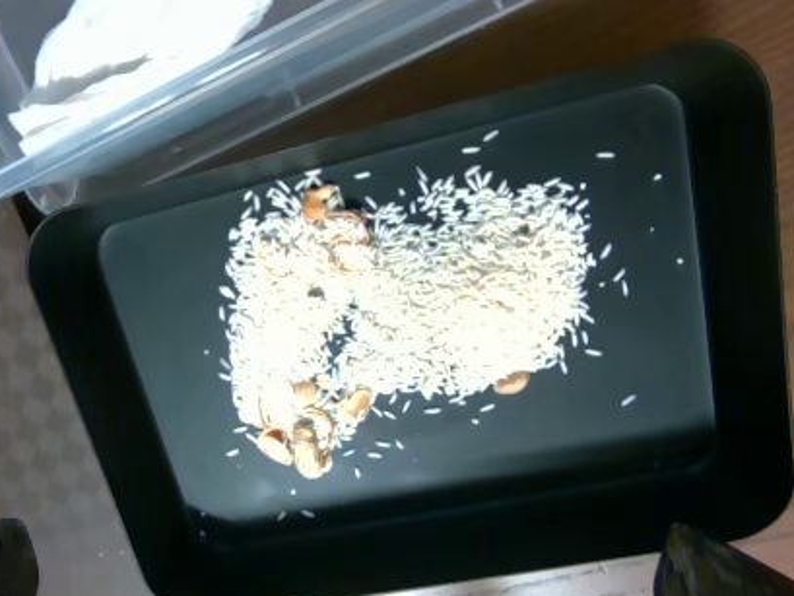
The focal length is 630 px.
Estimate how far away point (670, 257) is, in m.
0.255
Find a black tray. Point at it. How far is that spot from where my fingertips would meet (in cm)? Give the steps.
Where the fingertips would meet: at (336, 578), depth ≈ 9.5 cm
Black tray: at (558, 486), depth ≈ 29.1 cm
Forward = object depth - fingertip depth = 29.1 - 9.5 = 19.6 cm
Right of the fingertips ≈ 10.2 cm
Down from the fingertips ≈ 3.0 cm
Straight-line distance = √(forward² + right² + down²) = √(19.6² + 10.2² + 3.0²) = 22.3 cm
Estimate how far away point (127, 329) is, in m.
0.289
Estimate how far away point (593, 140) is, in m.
0.245
